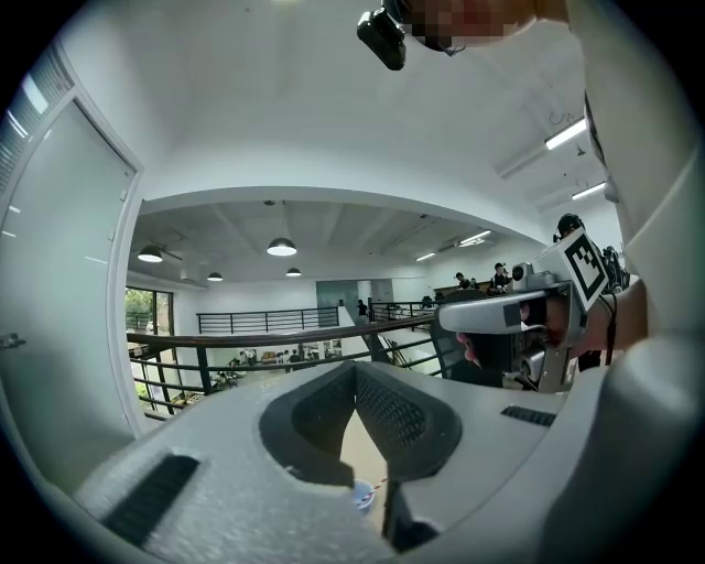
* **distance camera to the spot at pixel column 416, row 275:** 8.55 metres
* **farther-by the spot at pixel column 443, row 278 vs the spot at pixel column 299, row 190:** 6.27 metres
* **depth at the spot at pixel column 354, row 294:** 7.59 metres
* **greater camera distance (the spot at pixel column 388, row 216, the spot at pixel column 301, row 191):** the spot at pixel column 388, row 216
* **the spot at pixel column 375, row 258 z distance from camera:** 7.86 metres
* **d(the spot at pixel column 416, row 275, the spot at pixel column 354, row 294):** 3.59 metres
